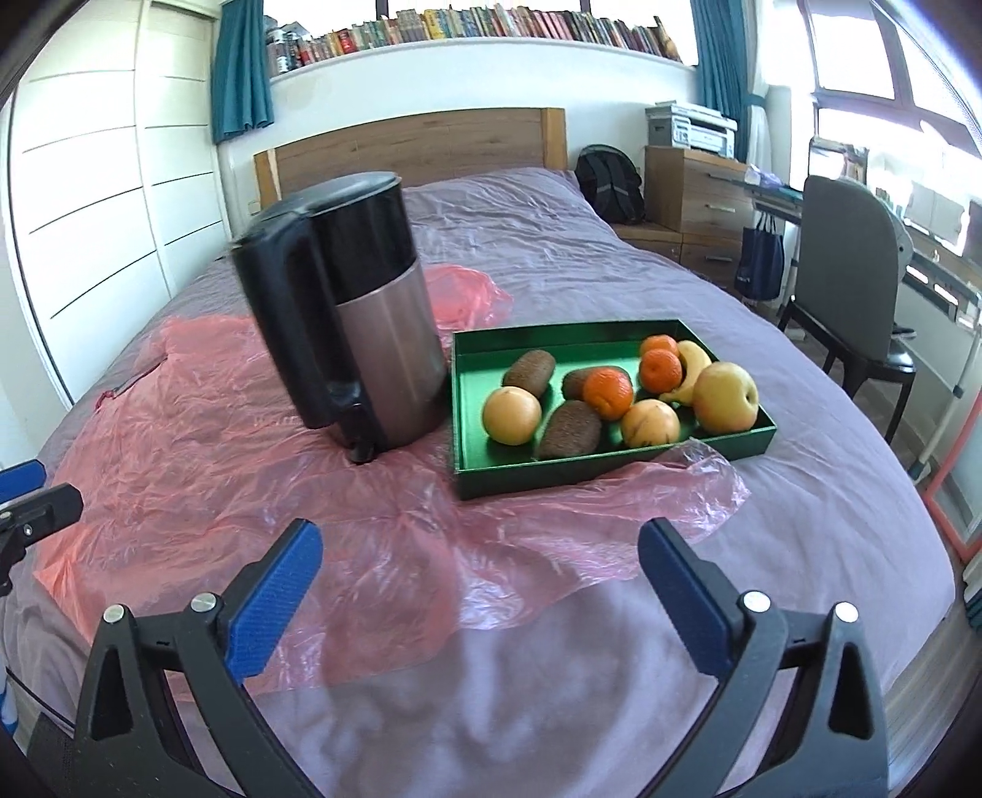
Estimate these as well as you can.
Q: If the banana were pushed directly away from the centre of the photo, which way would it move in the image, right or left?
[A] right
[B] left
A: [A]
Q: To guard the pale round fruit located at (513, 414) against a sideways collision with the banana, on which side of the pale round fruit located at (513, 414) should a bumper go, right or left?
[A] right
[B] left
A: [A]
Q: Seen from the camera, which direction should I sweep my arm to get from the pale round fruit located at (513, 414) over to the yellow apple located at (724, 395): right or left?
[A] left
[B] right
A: [B]
